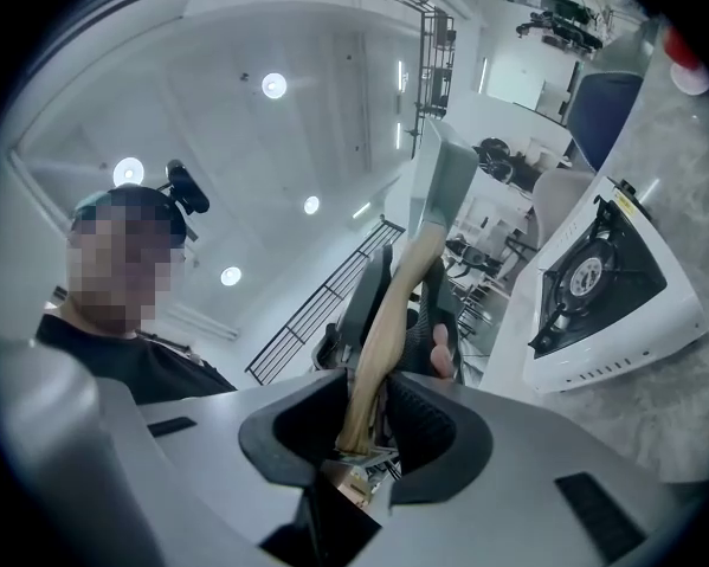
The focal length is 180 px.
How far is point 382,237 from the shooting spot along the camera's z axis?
18.450 feet

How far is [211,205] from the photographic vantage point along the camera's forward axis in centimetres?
341.9

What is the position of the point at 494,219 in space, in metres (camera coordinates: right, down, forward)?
(3.042, -1.409, 3.132)

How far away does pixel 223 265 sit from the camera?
430.1 centimetres

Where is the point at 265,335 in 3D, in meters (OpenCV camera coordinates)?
(-2.274, 1.326, 4.257)

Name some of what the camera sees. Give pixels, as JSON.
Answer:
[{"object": "handle", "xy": [381, 333]}, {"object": "stove", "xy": [599, 275]}]

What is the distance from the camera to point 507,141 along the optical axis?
189.8 cm

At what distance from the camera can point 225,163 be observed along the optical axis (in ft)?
10.44

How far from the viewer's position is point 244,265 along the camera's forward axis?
4.88 metres

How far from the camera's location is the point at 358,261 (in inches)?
202.02

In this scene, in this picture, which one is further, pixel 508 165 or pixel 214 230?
pixel 214 230

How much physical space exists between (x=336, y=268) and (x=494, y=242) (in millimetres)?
3968

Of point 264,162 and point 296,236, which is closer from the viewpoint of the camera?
point 264,162

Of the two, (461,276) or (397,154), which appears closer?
(461,276)

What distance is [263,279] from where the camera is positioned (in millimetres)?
5227

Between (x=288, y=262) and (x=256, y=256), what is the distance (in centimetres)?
101.6

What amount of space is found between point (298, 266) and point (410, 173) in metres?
4.02

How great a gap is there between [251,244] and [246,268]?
73.2 cm
